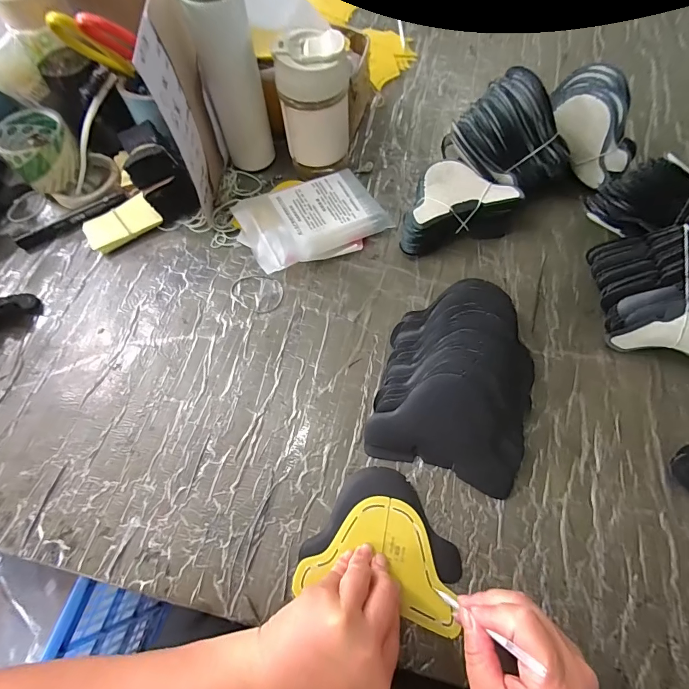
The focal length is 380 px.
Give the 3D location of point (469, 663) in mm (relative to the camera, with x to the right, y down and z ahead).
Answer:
(83, 213, 251)

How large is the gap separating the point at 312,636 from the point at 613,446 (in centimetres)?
31.6

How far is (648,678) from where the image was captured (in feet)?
0.932

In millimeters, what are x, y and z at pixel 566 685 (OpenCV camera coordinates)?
(126, 193, 214)

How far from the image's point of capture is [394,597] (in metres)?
0.280

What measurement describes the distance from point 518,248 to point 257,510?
421 mm

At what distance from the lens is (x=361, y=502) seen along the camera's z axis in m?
0.347

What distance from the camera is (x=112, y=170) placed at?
53.6 centimetres

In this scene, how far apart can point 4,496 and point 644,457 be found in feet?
1.997

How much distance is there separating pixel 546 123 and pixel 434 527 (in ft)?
1.488

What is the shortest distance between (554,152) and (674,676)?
507mm

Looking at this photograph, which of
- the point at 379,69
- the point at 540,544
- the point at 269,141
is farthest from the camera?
the point at 379,69

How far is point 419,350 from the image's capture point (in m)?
0.384

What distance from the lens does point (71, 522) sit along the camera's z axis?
347mm

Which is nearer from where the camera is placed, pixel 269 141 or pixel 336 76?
pixel 336 76

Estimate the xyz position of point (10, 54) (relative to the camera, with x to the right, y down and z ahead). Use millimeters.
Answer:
(-409, -354, 461)

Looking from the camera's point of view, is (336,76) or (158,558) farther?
(336,76)

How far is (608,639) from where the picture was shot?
0.296 metres

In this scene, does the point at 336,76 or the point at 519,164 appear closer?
the point at 336,76

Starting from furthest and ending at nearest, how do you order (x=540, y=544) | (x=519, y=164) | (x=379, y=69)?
(x=379, y=69) → (x=519, y=164) → (x=540, y=544)

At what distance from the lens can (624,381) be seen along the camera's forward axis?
388 millimetres

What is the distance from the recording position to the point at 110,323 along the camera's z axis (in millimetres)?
442

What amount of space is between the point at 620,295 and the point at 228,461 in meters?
0.441
